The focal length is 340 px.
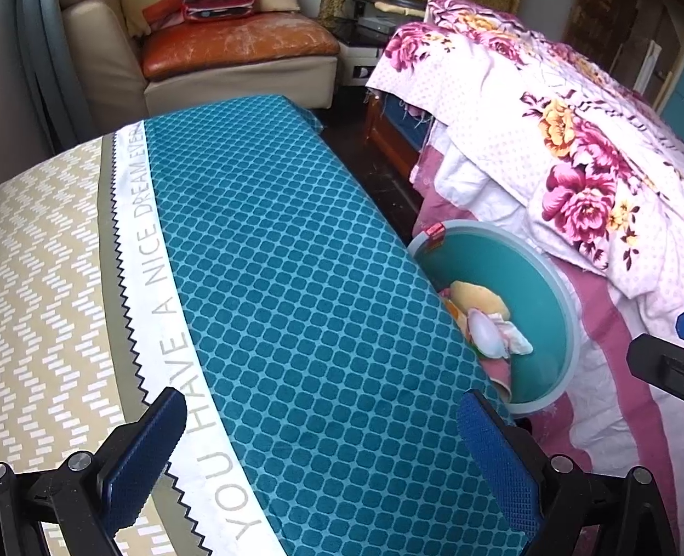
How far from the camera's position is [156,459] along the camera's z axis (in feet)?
0.253

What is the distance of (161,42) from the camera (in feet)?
2.587

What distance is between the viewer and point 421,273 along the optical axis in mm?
263

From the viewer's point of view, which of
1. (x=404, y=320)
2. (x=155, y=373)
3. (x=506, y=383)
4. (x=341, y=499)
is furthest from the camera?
(x=506, y=383)

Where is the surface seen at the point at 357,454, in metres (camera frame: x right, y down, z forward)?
(0.010, 0.104, 0.180)

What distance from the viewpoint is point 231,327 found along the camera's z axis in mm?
216

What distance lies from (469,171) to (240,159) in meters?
0.383

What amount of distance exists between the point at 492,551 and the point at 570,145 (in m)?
0.462

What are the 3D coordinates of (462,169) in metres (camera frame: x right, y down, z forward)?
(0.208, -0.186, 0.532)

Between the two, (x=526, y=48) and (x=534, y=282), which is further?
(x=526, y=48)

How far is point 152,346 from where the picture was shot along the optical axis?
0.651 ft

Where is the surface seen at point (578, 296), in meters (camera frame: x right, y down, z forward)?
(0.348, 0.020, 0.406)

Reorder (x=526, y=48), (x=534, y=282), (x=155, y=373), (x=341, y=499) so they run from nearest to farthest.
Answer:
(x=341, y=499), (x=155, y=373), (x=534, y=282), (x=526, y=48)

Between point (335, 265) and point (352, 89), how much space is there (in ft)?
4.920

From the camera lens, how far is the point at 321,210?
288 millimetres

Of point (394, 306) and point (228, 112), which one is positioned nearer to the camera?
point (394, 306)

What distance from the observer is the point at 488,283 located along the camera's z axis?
441mm

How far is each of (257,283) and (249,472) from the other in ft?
0.428

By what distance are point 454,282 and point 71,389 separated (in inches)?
17.23

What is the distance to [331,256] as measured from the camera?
261 mm

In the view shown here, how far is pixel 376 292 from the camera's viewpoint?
248 mm

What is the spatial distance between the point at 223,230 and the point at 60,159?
0.293m

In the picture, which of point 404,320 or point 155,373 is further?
point 404,320
